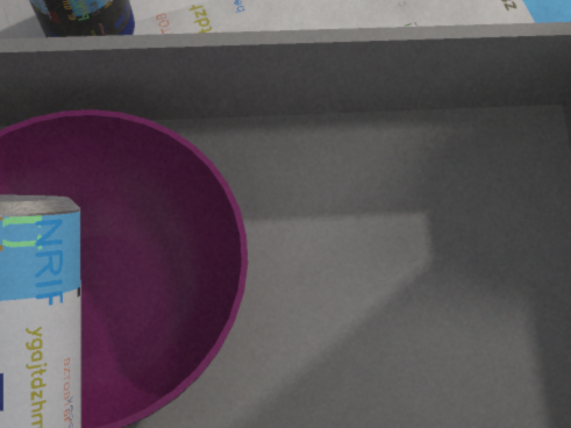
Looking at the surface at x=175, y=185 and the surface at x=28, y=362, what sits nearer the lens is the surface at x=28, y=362.
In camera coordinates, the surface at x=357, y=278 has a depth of 18.0 inches.
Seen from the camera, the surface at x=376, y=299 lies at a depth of 17.8 inches.
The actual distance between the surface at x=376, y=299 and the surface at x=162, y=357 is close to 4.3 inches.
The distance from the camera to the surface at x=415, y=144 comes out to 19.1 inches.
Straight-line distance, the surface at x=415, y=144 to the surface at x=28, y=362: 9.8 inches.
